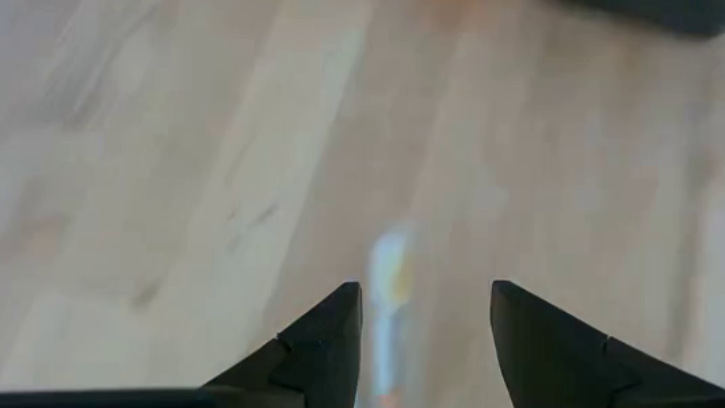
| the blurred toothbrush near [389, 266] distance to camera | 20.2 cm |
| the surface at [598, 110] camera range | 23.1 cm |
| the surface at [16, 39] to the surface at [545, 392] depth separation | 14.6 cm |
| the surface at [468, 171] distance to camera | 21.8 cm |
